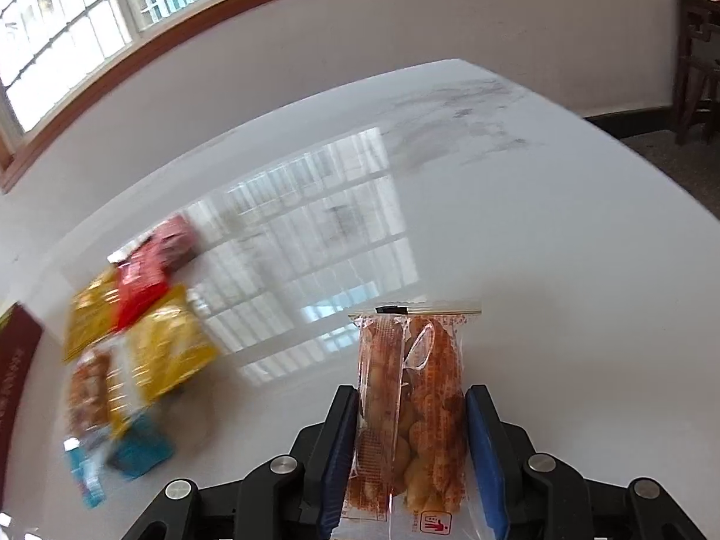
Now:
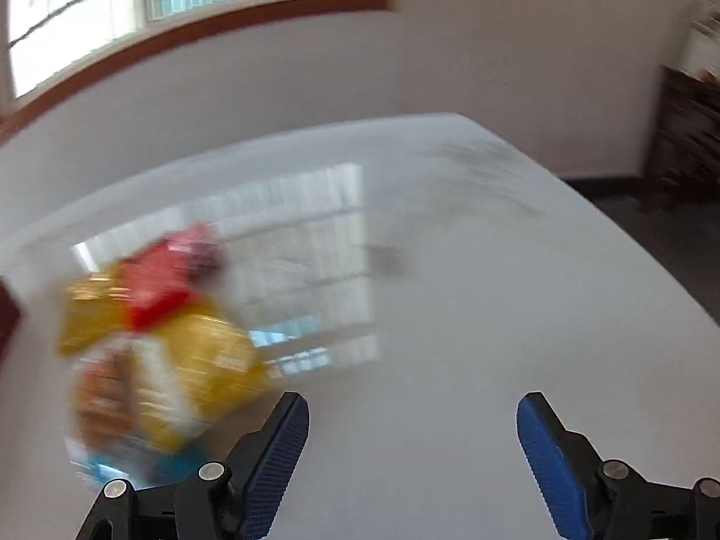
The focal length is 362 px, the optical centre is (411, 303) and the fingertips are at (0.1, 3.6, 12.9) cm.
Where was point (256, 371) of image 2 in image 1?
[203, 354]
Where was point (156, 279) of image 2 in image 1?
[140, 276]
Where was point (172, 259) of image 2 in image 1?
[153, 254]
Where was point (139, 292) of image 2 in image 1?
[127, 291]
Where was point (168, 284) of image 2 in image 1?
[149, 280]
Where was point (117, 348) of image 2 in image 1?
[100, 348]
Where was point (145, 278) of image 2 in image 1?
[131, 278]
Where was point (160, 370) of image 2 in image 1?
[127, 364]
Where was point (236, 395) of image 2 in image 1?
[181, 379]
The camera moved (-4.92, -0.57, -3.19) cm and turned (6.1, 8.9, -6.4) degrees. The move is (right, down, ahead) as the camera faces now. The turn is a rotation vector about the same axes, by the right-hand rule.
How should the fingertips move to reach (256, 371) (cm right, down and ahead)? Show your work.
Match in image 1: (203, 354)
Lens distortion: too large to triangulate
Depth ≈ 16.0 cm
Right of the camera ≈ -7.5 cm
Down from the camera ≈ 3.3 cm
Offset = (right, down, depth) - fingertips = (-7.5, 3.3, 16.0) - (0.1, 3.6, 12.9) = (-7.6, -0.3, 3.1) cm
Between the fingers? no
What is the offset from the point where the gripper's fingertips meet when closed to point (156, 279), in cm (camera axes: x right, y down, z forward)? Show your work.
Match in image 1: (140, 276)
Lens distortion: too large to triangulate
Depth ≈ 22.0 cm
Right of the camera ≈ -19.0 cm
Down from the camera ≈ -1.8 cm
Offset = (right, down, depth) - fingertips = (-19.0, -1.8, 22.0) - (0.1, 3.6, 12.9) = (-19.1, -5.4, 9.1) cm
Between the fingers? no
